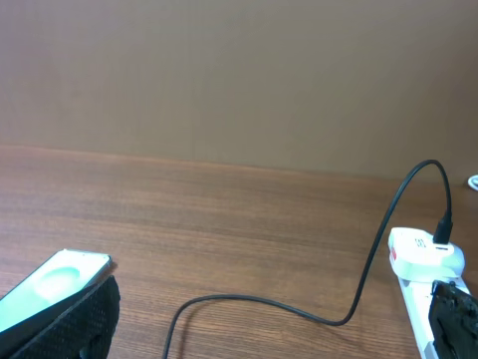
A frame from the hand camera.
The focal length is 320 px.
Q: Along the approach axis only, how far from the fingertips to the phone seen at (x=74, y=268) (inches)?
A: 8.1 in
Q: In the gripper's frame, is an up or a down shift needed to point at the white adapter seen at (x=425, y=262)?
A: down
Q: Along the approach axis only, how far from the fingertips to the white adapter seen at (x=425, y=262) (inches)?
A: 7.6 in
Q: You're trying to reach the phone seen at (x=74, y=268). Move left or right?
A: left
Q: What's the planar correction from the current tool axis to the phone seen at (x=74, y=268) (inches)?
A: left 8.8 in, then down 6.5 in
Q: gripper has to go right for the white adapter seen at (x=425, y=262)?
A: yes
